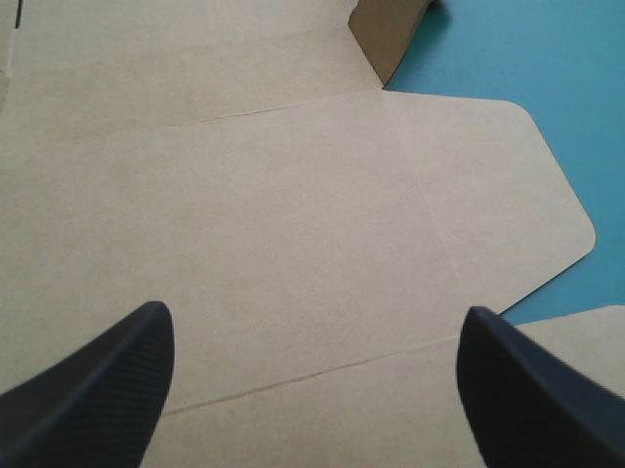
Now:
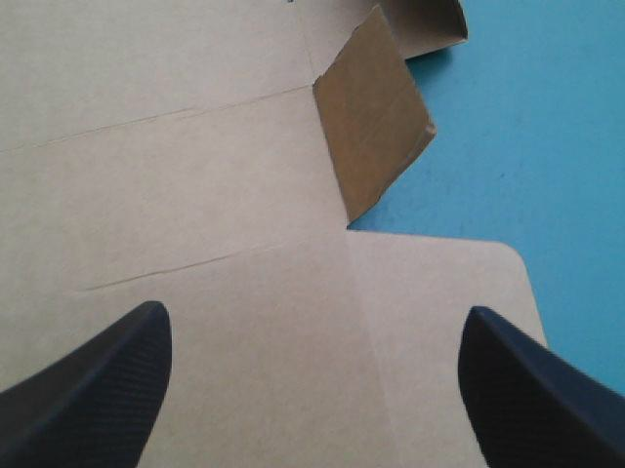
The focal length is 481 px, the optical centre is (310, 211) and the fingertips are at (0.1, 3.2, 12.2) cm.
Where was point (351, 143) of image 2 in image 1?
[381, 27]
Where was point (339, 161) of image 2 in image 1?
[372, 50]
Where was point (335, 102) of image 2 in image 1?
[367, 12]
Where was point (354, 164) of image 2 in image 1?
[385, 41]
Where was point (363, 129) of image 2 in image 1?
[391, 10]
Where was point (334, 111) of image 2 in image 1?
[367, 19]
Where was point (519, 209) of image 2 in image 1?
[519, 91]
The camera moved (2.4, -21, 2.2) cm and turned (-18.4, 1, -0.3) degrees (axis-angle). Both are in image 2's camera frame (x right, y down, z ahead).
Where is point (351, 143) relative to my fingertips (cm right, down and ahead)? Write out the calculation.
Match in image 1: (381, 27)
Lens distortion: small
Corrected for the turn = (381, 27) rotated by (18.4, -1, 0.3) degrees = (388, -182)
Disparity in y = -182 - 143 = -325 px
Pixels from centre = -182 - 211 = -393 px
Depth = (focal length · move down - pixels from centre · move ahead) / disparity = (481 · (-21) - (-393) · 2.2) / (-325) = (-10101 - (-864.6)) / (-325) = -9236.4 / (-325) = 28.4 cm
Right of the camera = (x - centre x) · depth / focal length = (351 - 310) · 28.4 / 481 = 2.4 cm
Down from the camera = (y - centre y) · depth / focal length = (143 - 211) · 28.4 / 481 = -4.0 cm
Offset = (right, down, depth) - fingertips = (2.4, -4.0, 28.4) - (0.1, 3.2, 12.2) = (2.3, -7.2, 16.2) cm
Would closing now pinch that exact spot? no
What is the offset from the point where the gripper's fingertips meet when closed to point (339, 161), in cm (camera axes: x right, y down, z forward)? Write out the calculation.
Match in image 1: (372, 50)
Lens distortion: small
Corrected for the turn = (372, 50) rotated by (18.4, -1, 0.3) degrees = (376, -149)
Disparity in y = -149 - 161 = -310 px
Pixels from centre = -149 - 211 = -360 px
Depth = (focal length · move down - pixels from centre · move ahead) / disparity = (481 · (-21) - (-360) · 2.2) / (-310) = (-10101 - (-792)) / (-310) = -9309 / (-310) = 30.0 cm
Right of the camera = (x - centre x) · depth / focal length = (339 - 310) · 30.0 / 481 = 1.8 cm
Down from the camera = (y - centre y) · depth / focal length = (161 - 211) · 30.0 / 481 = -3.1 cm
Offset = (right, down, depth) - fingertips = (1.8, -3.1, 30.0) - (0.1, 3.2, 12.2) = (1.7, -6.3, 17.8) cm
Would closing now pinch that exact spot? no
